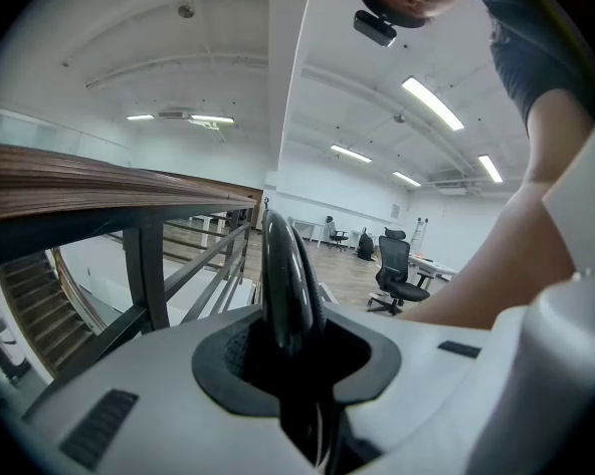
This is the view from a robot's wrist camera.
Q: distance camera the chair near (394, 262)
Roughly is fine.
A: 72 in.
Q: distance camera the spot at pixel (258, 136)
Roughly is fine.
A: 169 in.
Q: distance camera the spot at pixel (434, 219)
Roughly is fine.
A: 181 in.
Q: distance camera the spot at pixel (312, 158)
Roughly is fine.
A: 191 in.
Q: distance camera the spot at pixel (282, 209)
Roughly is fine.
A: 204 in.
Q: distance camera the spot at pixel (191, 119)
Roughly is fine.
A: 111 in.
